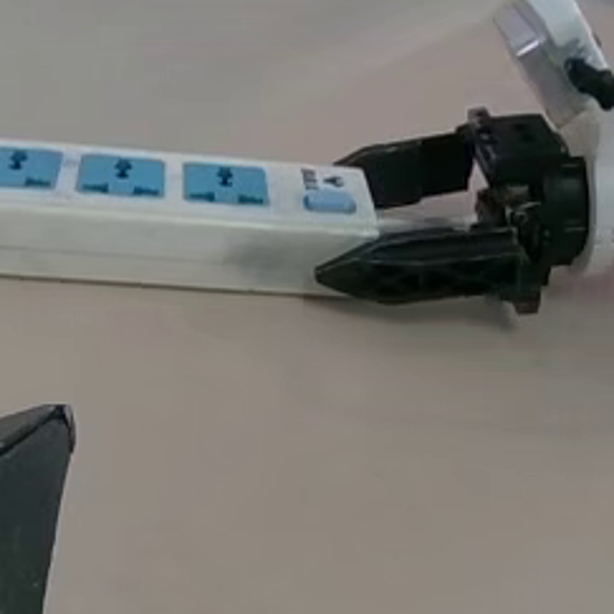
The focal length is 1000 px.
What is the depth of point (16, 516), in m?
0.085
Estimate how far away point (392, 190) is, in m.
0.433
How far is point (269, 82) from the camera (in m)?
0.561
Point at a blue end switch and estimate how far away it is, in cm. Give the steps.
Pixel: (104, 173)
Opposite edges: (79, 175), (162, 175)
Size in pixels = 162 - 79 = 83 px
Actual size ≈ 3.3 cm
Distance from the camera = focal length * actual size / size in pixels = 1000 * 3.3 / 83 = 39.8 cm
